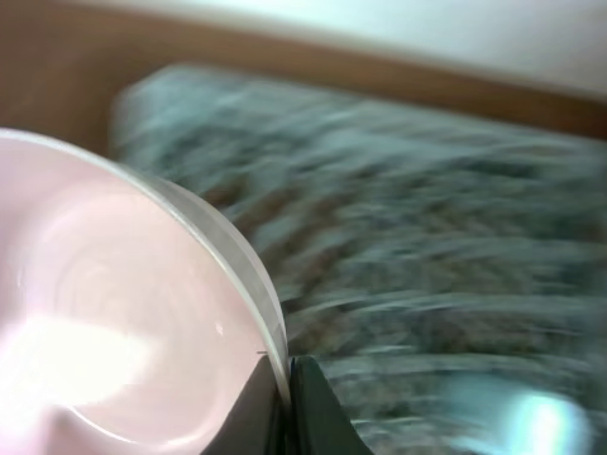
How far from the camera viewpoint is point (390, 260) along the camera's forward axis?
0.434 metres

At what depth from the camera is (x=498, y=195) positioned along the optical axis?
0.493m

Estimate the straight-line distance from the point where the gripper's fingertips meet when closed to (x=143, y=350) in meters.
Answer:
0.072

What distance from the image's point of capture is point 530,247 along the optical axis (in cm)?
48.7

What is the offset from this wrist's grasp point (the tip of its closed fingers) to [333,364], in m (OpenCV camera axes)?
(0.032, 0.095, 0.293)

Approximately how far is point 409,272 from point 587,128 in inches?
15.37

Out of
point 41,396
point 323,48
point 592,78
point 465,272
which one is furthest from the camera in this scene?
point 592,78

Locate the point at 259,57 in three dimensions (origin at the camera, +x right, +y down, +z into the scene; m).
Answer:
(-0.051, -0.197, 0.471)

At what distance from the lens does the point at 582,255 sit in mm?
503

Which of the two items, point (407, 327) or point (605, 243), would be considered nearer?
point (407, 327)

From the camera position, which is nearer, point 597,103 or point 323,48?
point 323,48

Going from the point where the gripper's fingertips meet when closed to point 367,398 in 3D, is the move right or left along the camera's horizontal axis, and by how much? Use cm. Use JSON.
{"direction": "right", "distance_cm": 6.4}

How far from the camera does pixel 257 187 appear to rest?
410 millimetres

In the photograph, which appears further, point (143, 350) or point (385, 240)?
point (385, 240)

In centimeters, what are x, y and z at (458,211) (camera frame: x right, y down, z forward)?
(17.5, -1.8, 47.3)

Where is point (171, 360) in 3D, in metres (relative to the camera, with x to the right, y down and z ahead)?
(-0.046, 0.047, 0.142)

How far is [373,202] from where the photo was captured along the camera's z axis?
1.462 ft

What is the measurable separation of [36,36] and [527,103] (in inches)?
23.95

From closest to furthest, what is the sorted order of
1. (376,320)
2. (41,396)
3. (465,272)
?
1. (41,396)
2. (376,320)
3. (465,272)

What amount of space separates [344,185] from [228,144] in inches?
5.06

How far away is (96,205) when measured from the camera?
0.132 meters

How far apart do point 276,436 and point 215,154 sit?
36.6 cm

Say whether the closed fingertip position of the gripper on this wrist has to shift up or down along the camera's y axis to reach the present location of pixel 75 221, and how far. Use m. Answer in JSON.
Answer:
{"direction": "up", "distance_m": 0.037}

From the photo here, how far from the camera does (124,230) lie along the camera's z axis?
0.134m

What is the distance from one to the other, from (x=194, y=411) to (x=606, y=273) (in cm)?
54.5

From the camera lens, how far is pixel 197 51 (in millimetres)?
449
